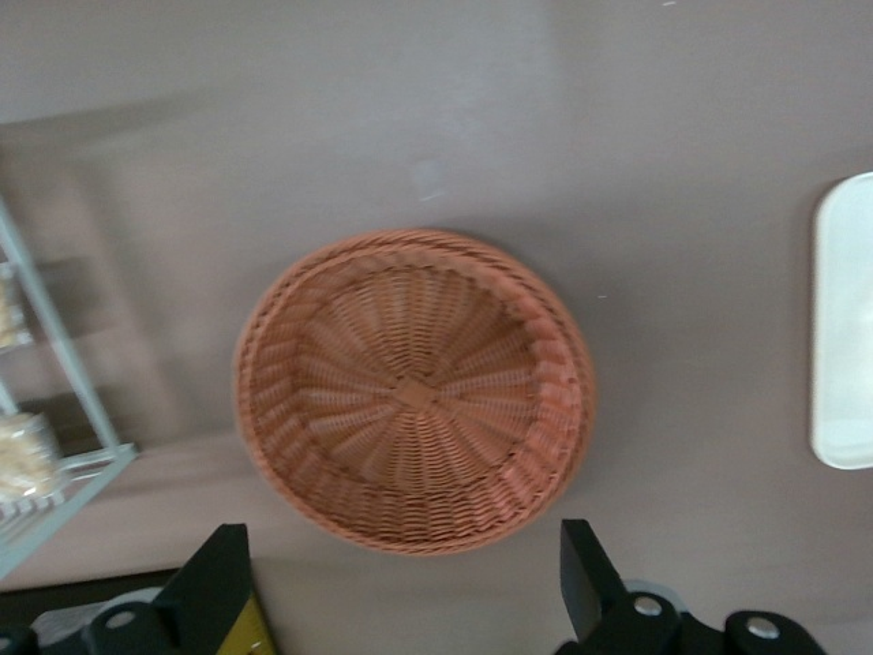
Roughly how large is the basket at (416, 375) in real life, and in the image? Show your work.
True size ≈ 29.1 cm
Edges: (236, 391), (594, 391)
Apparent size = 594 - 236 = 358 px
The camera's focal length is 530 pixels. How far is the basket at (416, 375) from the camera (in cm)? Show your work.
Distance from the camera = focal length · true size / apparent size = 530 · 29.1 / 358 = 43.1 cm
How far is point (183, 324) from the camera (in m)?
0.480
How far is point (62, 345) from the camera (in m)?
0.484
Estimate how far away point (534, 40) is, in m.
0.396
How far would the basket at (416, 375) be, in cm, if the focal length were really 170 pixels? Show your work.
Distance from the camera = focal length · true size / apparent size = 170 · 29.1 / 358 = 13.8 cm
